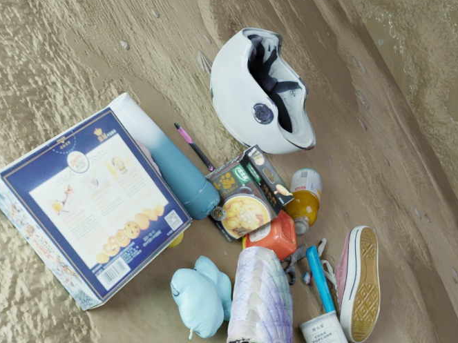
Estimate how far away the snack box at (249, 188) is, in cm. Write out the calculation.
Opposite edges: (210, 218), (277, 172)
True size across the line of sight ~ 13.3 cm
Size in pixels = sqrt((277 - 210)**2 + (218 - 172)**2) = 81 px
Focal length ~ 630 px
Distance from the camera = focal length * true size / size in pixels = 630 * 13.3 / 81 = 103.4 cm
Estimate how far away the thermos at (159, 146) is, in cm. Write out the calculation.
Opposite edges: (121, 93), (210, 212)
True size across the line of sight ~ 22.2 cm
Size in pixels = sqrt((210 - 121)**2 + (212 - 93)**2) = 149 px
Distance from the camera = focal length * true size / size in pixels = 630 * 22.2 / 149 = 93.9 cm
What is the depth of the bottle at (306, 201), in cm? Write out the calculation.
Opposite edges: (310, 168), (297, 235)
True size across the line of sight ~ 14.0 cm
Size in pixels = sqrt((310 - 297)**2 + (235 - 168)**2) = 68 px
Distance from the camera = focal length * true size / size in pixels = 630 * 14.0 / 68 = 129.7 cm
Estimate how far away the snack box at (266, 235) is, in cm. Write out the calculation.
Opposite edges: (243, 248), (289, 216)
True size across the line of sight ~ 9.8 cm
Size in pixels = sqrt((289 - 243)**2 + (248 - 216)**2) = 56 px
Distance from the camera = focal length * true size / size in pixels = 630 * 9.8 / 56 = 110.2 cm
